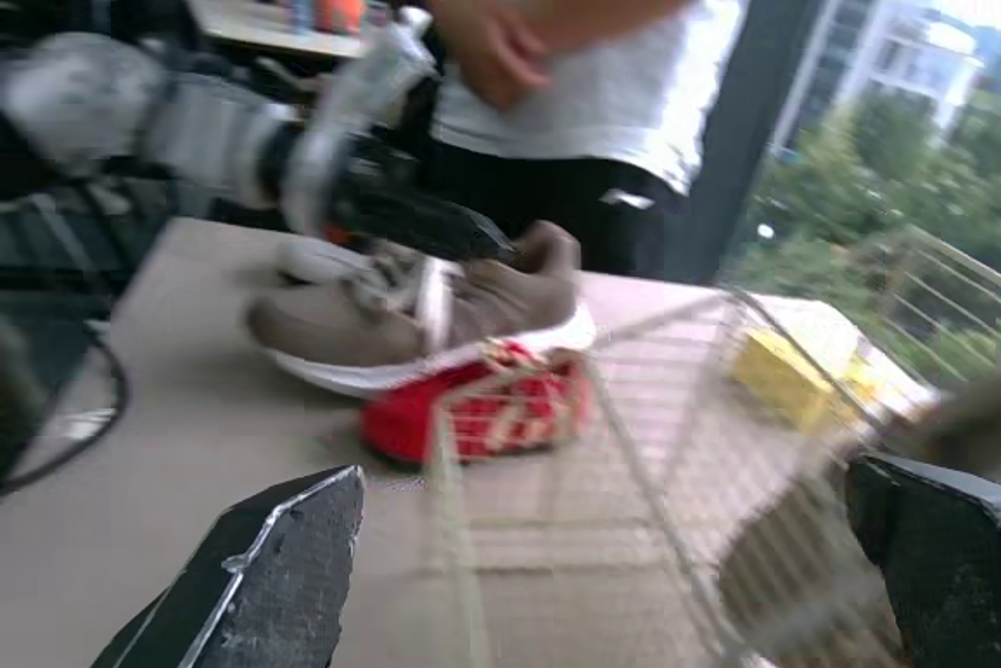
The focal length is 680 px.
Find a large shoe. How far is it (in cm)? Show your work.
Pixel: (351, 340)
Endpoints: (265, 351), (576, 283)
Span in pixels = sqrt((576 - 265)^2 + (351 - 283)^2) = 318 px
Actual span: about 22.2 cm
Distance = focal length * actual span / span in pixels = 680 * 22.2 / 318 = 47.5 cm
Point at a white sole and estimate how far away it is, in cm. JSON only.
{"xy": [386, 374], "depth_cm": 44.5}
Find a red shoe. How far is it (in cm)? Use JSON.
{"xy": [528, 416], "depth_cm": 41.5}
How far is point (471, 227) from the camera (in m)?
0.33
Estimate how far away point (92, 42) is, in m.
0.33
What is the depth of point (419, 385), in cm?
41.1
